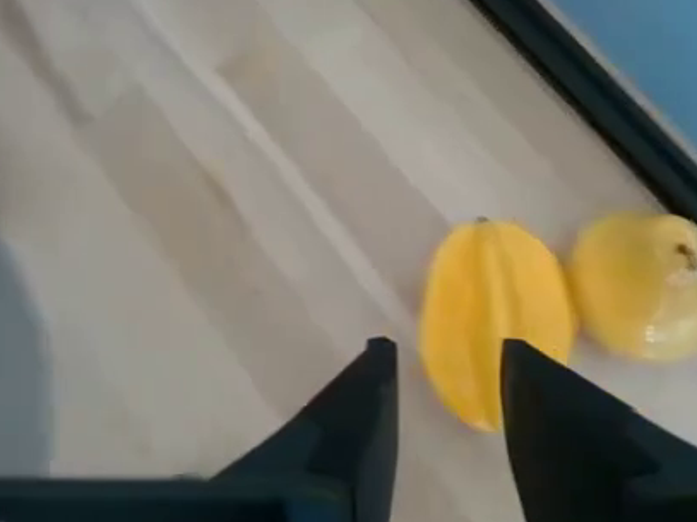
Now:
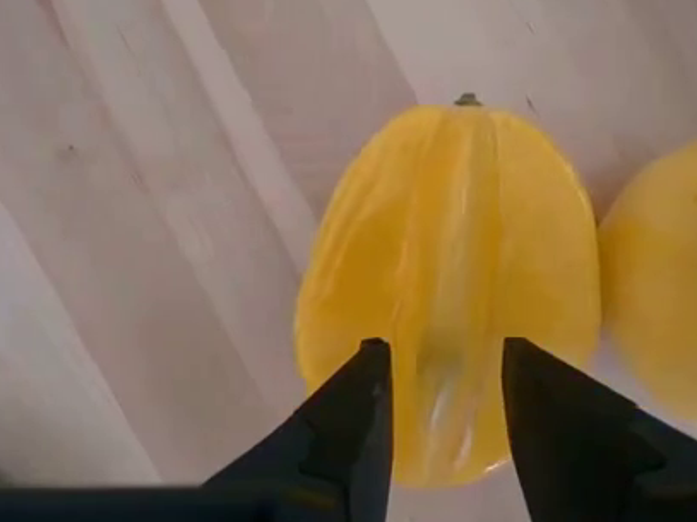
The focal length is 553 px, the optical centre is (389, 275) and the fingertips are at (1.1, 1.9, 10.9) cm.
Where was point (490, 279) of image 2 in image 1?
[513, 308]
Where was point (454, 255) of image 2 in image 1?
[493, 300]
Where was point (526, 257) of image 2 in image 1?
[529, 293]
